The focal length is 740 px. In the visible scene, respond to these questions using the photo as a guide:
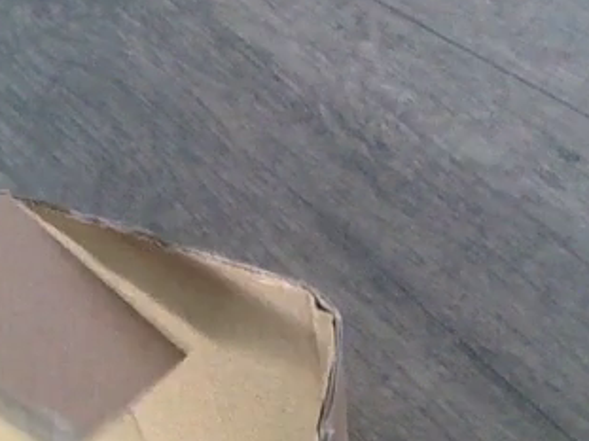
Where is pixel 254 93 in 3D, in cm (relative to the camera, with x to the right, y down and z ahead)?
(-1.2, -3.9, 22.9)

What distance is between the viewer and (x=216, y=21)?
0.243 meters

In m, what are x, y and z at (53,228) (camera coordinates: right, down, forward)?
(-0.036, 0.001, 0.112)

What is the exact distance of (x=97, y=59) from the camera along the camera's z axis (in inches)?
9.53

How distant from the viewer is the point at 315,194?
0.212 m

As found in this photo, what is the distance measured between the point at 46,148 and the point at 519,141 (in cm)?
14.3

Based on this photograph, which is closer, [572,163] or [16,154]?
[572,163]

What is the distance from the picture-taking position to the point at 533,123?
0.699 feet

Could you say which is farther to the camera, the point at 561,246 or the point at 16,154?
the point at 16,154

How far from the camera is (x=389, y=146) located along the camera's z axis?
0.708ft

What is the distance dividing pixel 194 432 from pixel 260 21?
13.7cm

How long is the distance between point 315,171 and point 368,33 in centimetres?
5.1

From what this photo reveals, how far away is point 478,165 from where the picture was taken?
0.688 ft

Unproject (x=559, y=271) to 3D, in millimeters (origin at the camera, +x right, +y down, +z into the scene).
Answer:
(70, 14, 194)

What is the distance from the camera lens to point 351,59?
0.230 metres

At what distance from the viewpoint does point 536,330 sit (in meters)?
0.188

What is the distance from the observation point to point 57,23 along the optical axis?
251 millimetres

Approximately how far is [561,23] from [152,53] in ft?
0.423
